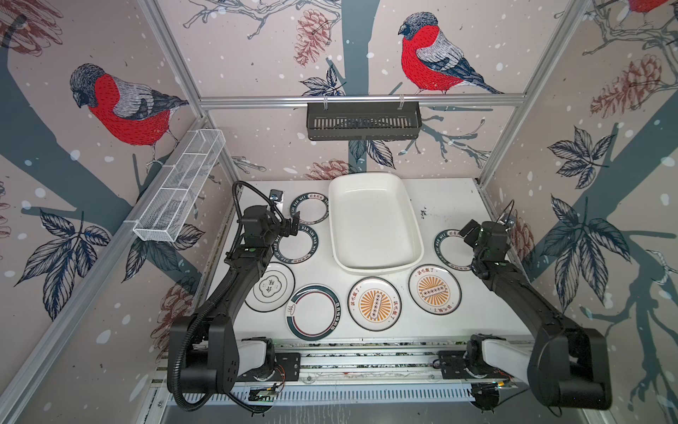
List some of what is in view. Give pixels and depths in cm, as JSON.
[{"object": "horizontal aluminium frame bar", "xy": [398, 101], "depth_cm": 92.2}, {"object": "white plastic bin", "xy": [375, 228], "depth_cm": 105.3}, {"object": "black wire shelf basket", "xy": [339, 121], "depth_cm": 95.7}]
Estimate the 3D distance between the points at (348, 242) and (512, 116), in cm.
80.5
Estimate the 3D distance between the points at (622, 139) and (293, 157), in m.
1.065
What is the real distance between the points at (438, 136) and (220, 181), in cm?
97.9
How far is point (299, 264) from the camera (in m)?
0.941
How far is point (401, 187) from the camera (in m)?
1.113
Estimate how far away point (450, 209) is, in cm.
112.3
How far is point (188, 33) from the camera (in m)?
0.785
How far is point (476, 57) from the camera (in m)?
0.862
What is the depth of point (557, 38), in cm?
78.3
